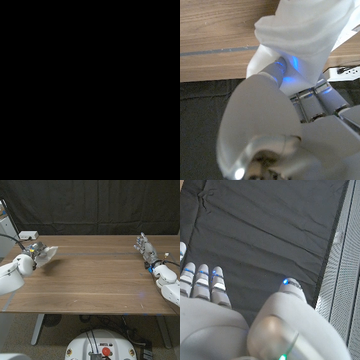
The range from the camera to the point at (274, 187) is 750 millimetres.
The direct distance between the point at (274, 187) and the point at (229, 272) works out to 471 millimetres.
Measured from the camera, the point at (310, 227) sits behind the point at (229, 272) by 262 millimetres.
